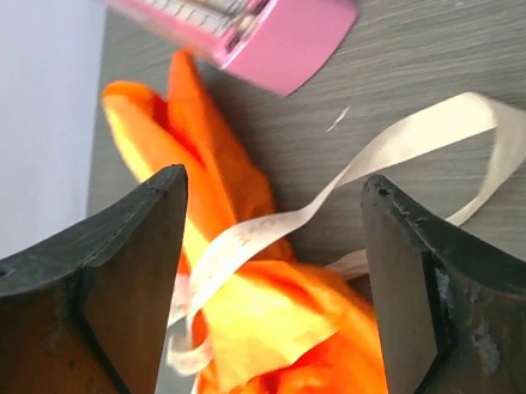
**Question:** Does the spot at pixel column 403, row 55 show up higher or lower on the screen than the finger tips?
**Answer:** Higher

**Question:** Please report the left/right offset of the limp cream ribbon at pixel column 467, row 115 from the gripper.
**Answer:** Right by 10.9 cm

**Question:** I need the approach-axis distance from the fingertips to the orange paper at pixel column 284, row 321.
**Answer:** About 1.8 cm

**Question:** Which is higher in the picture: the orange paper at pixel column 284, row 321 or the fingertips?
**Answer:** The fingertips

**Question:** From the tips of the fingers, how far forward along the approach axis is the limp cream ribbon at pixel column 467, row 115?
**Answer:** About 11.1 cm

